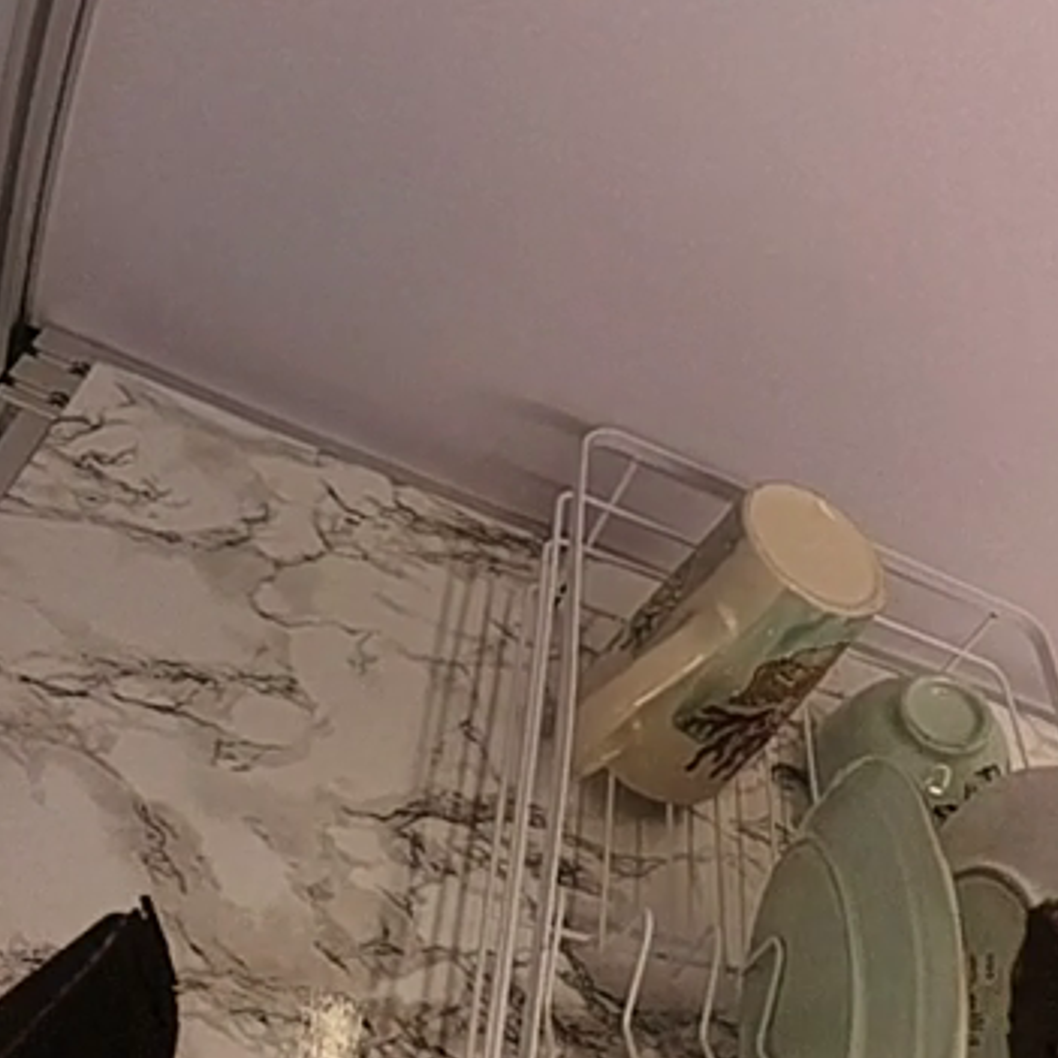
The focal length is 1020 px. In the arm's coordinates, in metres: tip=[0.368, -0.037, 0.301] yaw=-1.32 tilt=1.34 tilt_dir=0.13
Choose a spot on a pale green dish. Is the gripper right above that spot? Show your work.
Pale green dish: pixel (851, 987)
Spot straight below the gripper: below the picture
Gap right in the picture ≈ 0.160 m
Gap up in the picture ≈ 0.068 m
Picture right, in the arm's axes = (cos(yaw), sin(yaw)) = (cos(-1.32), sin(-1.32)) = (0.248, -0.969)
Picture up, in the arm's axes = (-sin(yaw), cos(yaw)) = (0.969, 0.248)
Move = gap right * picture right + gap up * picture up = 0.160 * (0.248, -0.969) + 0.068 * (0.969, 0.248) = (0.106, -0.138) m
Target = tip + move = (0.368, -0.037) + (0.106, -0.138) = (0.474, -0.175) m
Length of the move = sqrt(0.106^2 + (-0.138)^2) = 0.174 m
Lined up (within 0.02 m)? 0.174 >= 0.02, so no
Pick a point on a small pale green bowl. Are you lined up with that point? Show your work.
Small pale green bowl: pixel (932, 730)
Spot straight below the gripper: below the picture
Gap right in the picture ≈ 0.301 m
Gap up in the picture ≈ 0.244 m
Picture right, in the arm's axes = (cos(yaw), sin(yaw)) = (cos(-1.32), sin(-1.32)) = (0.248, -0.969)
Picture up, in the arm's axes = (-sin(yaw), cos(yaw)) = (0.969, 0.248)
Move = gap right * picture right + gap up * picture up = 0.301 * (0.248, -0.969) + 0.244 * (0.969, 0.248) = (0.311, -0.231) m
Target = tip + move = (0.368, -0.037) + (0.311, -0.231) = (0.679, -0.268) m
Length of the move = sqrt(0.311^2 + (-0.231)^2) = 0.387 m
Lined up (within 0.02 m)? 0.387 >= 0.02, so no
